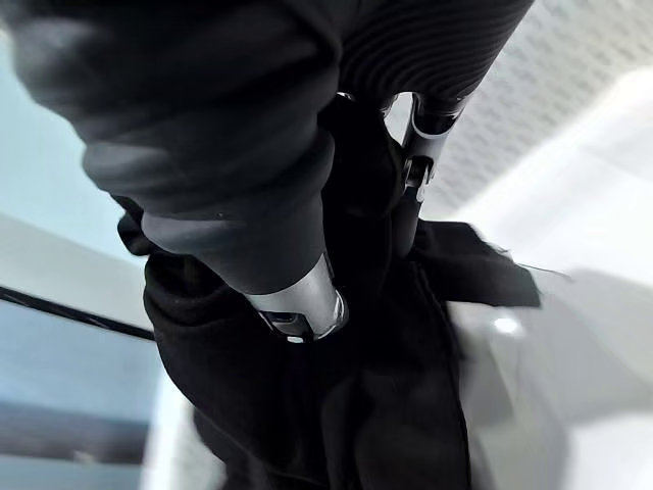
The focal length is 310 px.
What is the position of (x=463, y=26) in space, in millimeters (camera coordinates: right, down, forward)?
(28, -45, 59)

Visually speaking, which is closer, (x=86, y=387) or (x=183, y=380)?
(x=183, y=380)

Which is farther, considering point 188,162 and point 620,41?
point 620,41

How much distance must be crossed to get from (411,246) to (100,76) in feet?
0.408

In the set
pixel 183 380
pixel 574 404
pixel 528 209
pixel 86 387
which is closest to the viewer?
pixel 183 380

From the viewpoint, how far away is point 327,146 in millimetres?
64

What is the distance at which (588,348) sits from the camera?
0.139m

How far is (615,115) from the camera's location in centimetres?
16.3

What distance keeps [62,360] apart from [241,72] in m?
0.313

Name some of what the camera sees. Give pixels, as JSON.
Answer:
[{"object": "black cloth", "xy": [378, 407]}]

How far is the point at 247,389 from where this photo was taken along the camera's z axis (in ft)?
0.325

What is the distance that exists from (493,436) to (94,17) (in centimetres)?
20.9

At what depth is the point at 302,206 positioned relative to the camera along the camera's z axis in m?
0.062

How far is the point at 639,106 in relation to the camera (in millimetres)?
155

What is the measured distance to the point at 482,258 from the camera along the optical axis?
0.481ft

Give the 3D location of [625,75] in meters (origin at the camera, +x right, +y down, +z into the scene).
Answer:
(0.160, -0.095, 0.156)

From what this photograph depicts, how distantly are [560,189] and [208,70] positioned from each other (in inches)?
8.33

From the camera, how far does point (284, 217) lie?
6.1cm
